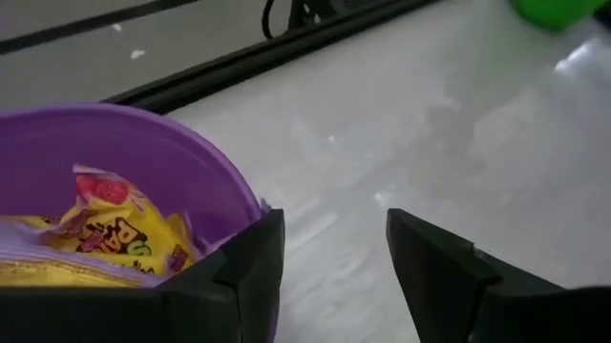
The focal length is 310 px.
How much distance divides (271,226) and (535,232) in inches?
11.65

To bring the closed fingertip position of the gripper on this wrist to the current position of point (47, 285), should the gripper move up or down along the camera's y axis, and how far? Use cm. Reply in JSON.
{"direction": "down", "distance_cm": 2.2}

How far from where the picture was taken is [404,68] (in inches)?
13.41

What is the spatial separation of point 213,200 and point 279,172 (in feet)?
0.372

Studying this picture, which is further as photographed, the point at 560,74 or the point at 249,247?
the point at 560,74

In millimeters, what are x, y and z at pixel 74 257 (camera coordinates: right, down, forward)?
(-91, 33, 120)

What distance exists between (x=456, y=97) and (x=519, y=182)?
109 millimetres

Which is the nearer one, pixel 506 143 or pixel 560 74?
pixel 506 143

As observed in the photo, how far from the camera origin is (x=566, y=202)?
12.05 inches

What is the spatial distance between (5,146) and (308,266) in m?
0.181

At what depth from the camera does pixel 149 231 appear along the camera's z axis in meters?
0.145

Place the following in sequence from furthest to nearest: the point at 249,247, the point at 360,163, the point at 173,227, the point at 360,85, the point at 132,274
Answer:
the point at 360,85
the point at 360,163
the point at 173,227
the point at 132,274
the point at 249,247

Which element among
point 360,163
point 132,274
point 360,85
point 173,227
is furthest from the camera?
point 360,85

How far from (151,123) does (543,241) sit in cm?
33.1

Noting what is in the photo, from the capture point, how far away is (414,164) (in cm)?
28.9

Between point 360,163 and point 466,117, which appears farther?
point 466,117

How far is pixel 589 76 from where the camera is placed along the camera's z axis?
0.406 metres

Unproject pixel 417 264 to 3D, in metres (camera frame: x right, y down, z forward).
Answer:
(0.029, 0.024, 0.083)

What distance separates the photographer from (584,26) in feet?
1.506

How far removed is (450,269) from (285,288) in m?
0.172

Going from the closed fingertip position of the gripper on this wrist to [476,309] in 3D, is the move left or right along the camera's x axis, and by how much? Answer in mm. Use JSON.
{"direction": "right", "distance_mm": 22}

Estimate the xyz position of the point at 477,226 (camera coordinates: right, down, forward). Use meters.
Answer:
(0.152, 0.046, 0.275)

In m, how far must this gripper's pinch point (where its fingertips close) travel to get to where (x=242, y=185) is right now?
0.042

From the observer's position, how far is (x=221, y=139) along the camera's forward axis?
0.260 m

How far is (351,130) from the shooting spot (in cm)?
29.1

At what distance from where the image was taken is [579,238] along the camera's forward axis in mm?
290

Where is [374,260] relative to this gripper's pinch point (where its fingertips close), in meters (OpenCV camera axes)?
(0.042, 0.048, 0.133)
